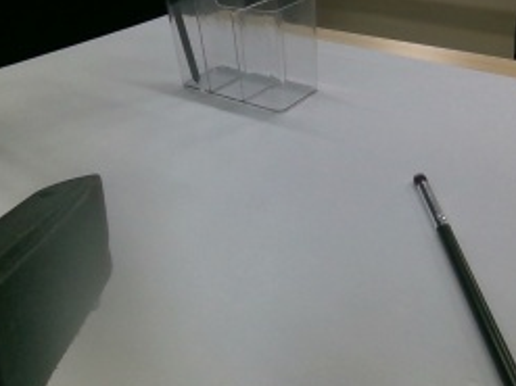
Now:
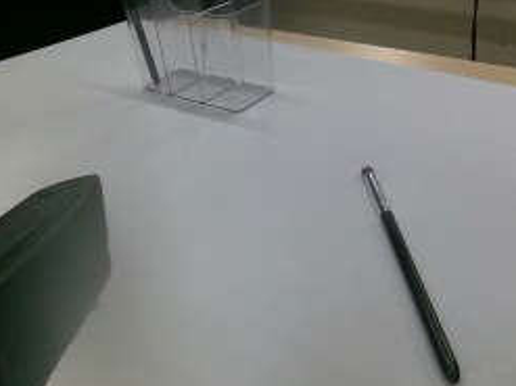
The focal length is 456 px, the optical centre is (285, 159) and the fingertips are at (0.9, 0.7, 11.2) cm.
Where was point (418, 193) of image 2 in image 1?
[475, 204]
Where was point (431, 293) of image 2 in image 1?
[498, 320]
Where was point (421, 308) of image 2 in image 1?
[489, 338]
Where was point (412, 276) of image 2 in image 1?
[476, 298]
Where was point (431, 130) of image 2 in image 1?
[485, 135]
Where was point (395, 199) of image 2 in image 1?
[452, 210]
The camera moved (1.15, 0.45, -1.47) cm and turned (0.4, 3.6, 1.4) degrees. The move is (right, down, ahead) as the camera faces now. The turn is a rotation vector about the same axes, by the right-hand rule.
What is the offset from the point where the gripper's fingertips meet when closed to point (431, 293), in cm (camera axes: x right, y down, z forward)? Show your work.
In image 1: (498, 320)
Lens distortion: small
Without the rotation = (498, 320) rotated by (-0.4, -3.6, -1.4) degrees = (468, 314)
Shift in x = 468 - 431 = 37 px
Pixels from centre = 468 - 285 = 183 px
Depth = (focal length × move right - pixels from centre × move ahead) / shift = (456 × 1.15 - 183 × (-1.47)) / 37 = (524.4 - (-269.01)) / 37 = 793.41 / 37 = 21.4 cm
Right of the camera = (x - centre x) × depth / focal length = (431 - 285) × 21.4 / 456 = 6.9 cm
Down from the camera = (y - centre y) × depth / focal length = (293 - 159) × 21.4 / 456 = 6.3 cm
From the fingertips = (right, down, depth) - fingertips = (6.9, 6.3, 21.4) - (0.9, 0.7, 11.2) = (6.0, 5.6, 10.2) cm
Between the fingers? no
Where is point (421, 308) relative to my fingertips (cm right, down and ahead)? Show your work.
In image 1: (489, 338)
Lens distortion: small
Without the rotation = (489, 338) rotated by (-0.4, -3.6, -1.4) degrees = (460, 332)
Shift in x = 460 - 421 = 39 px
Pixels from centre = 460 - 285 = 175 px
Depth = (focal length × move right - pixels from centre × move ahead) / shift = (456 × 1.15 - 175 × (-1.47)) / 39 = (524.4 - (-257.25)) / 39 = 781.65 / 39 = 20.0 cm
Right of the camera = (x - centre x) × depth / focal length = (421 - 285) × 20.0 / 456 = 6.0 cm
Down from the camera = (y - centre y) × depth / focal length = (308 - 159) × 20.0 / 456 = 6.5 cm
From the fingertips = (right, down, depth) - fingertips = (6.0, 6.5, 20.0) - (0.9, 0.7, 11.2) = (5.1, 5.8, 8.8) cm
Between the fingers? no
